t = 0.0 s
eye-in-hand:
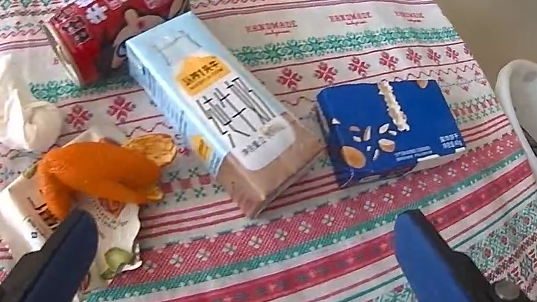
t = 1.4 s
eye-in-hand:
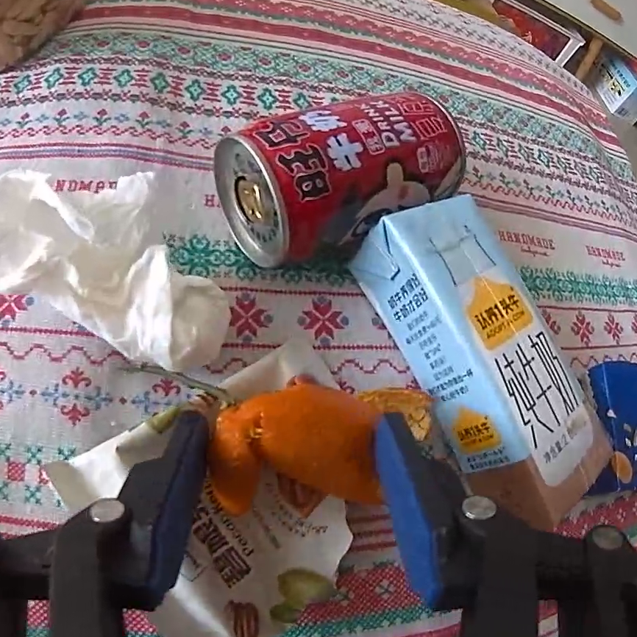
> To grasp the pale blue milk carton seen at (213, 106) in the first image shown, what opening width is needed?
approx. 50mm
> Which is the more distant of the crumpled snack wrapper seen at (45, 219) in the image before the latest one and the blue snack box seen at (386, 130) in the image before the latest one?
the blue snack box
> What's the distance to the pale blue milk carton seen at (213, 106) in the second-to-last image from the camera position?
approx. 186mm
